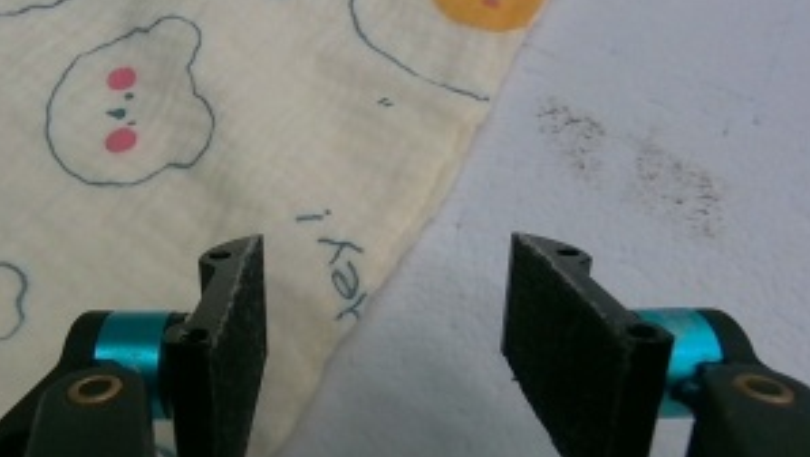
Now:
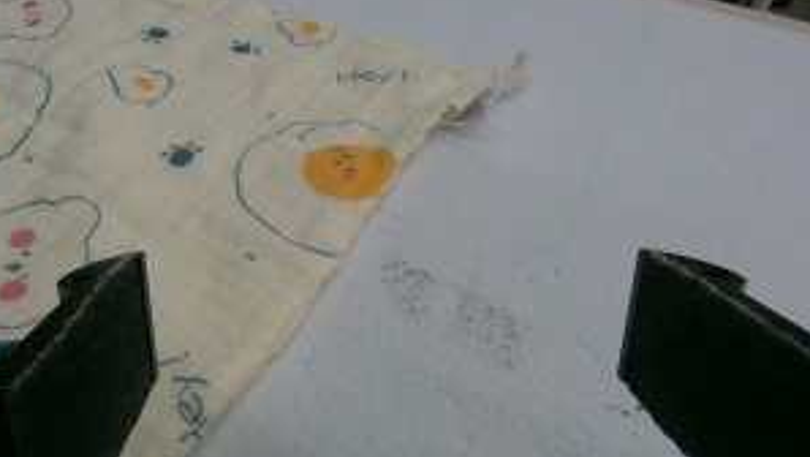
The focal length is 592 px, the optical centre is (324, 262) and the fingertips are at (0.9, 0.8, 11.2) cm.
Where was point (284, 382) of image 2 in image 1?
[433, 248]
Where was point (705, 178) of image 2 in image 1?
out of view
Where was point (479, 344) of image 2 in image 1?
[668, 206]
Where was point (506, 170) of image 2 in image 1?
out of view
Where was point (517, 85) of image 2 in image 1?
out of view
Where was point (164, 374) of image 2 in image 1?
[309, 235]
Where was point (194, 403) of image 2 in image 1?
[349, 274]
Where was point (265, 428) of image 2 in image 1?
[416, 301]
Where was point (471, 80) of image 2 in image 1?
out of view
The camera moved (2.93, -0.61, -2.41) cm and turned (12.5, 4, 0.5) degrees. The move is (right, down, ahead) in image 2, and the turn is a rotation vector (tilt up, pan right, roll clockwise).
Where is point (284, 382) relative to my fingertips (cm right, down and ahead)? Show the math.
In image 1: (433, 248)
Lens distortion: small
Corrected for the turn = (433, 248) rotated by (-12.5, -4, -0.5) degrees = (393, 377)
Parallax in x = 393 − 284 = 109 px
Pixels from centre = 393 − 324 = 69 px
Depth = (focal length × move right − pixels from centre × move ahead) / parallax = (592 × 2.93 − 69 × (-2.41)) / 109 = (1734.56 − (-166.29)) / 109 = 1900.85 / 109 = 17.4 cm
Right of the camera = (x − centre x) × depth / focal length = (284 − 324) × 17.4 / 592 = -1.2 cm
Down from the camera = (y − centre y) × depth / focal length = (382 − 262) × 17.4 / 592 = 3.5 cm
Offset = (right, down, depth) − fingertips = (-1.2, 3.5, 17.4) − (0.9, 0.8, 11.2) = (-2.1, 2.7, 6.2) cm
Is that point where the fingertips would close? no
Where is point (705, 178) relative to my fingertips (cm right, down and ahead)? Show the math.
In image 1: out of view, so can't triangulate
Estimated depth ≈ 23.5 cm
Right of the camera ≈ 15.3 cm
Down from the camera ≈ -3.4 cm
Offset = (right, down, depth) − fingertips = (15.3, -3.4, 23.5) − (0.9, 0.8, 11.2) = (14.4, -4.2, 12.3) cm
Is that point where the fingertips would close? no
